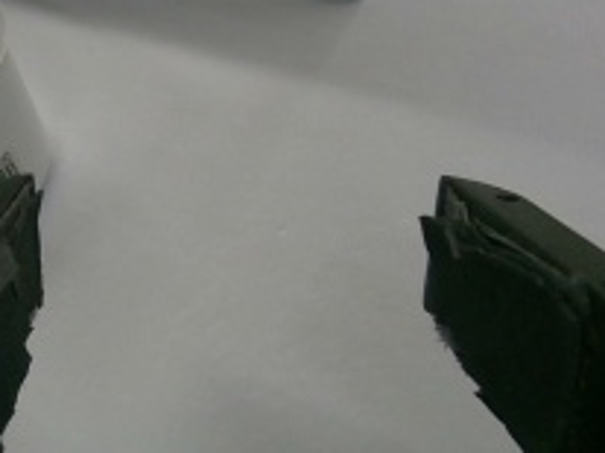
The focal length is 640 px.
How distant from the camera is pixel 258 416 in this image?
16.3 cm

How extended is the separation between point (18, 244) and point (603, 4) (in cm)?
22.4

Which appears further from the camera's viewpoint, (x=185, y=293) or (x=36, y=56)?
(x=36, y=56)

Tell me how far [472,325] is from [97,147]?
0.15 meters

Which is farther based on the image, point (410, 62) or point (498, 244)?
point (410, 62)

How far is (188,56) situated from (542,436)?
0.590ft

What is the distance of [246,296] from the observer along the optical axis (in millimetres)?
180

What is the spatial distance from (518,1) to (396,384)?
14.8 centimetres

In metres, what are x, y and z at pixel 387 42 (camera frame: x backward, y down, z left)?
(-0.228, -0.065, -0.029)

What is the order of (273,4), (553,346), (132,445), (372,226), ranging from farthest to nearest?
(273,4) → (372,226) → (132,445) → (553,346)

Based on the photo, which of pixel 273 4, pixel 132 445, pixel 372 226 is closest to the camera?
pixel 132 445

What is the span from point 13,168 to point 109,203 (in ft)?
0.11

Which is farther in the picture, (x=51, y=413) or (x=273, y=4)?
(x=273, y=4)

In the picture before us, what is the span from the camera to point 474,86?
0.22 m

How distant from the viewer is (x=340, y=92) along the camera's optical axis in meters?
0.22

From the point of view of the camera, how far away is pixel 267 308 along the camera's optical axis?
7.00 inches

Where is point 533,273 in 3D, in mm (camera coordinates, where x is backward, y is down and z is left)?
(-82, 5, -27)

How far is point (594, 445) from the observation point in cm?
7.9

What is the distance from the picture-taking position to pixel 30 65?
0.22 meters

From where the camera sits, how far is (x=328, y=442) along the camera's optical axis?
6.35 inches

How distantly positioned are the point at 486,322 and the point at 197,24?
178 millimetres

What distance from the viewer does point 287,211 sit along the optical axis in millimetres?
193

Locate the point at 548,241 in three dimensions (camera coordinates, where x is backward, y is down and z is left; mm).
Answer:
(-85, 2, -29)
